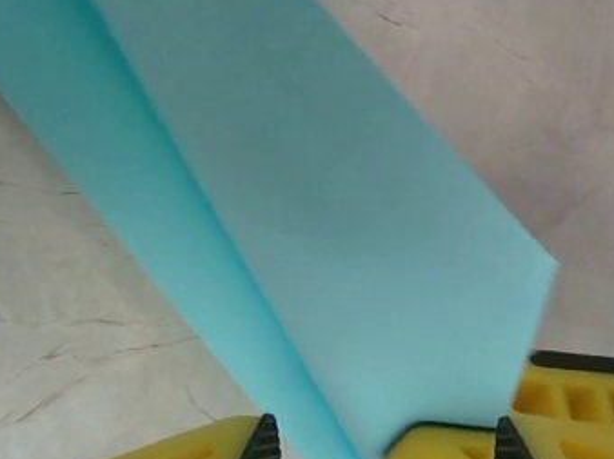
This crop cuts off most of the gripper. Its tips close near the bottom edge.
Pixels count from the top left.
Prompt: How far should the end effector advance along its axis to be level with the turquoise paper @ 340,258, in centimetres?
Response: 4.0 centimetres

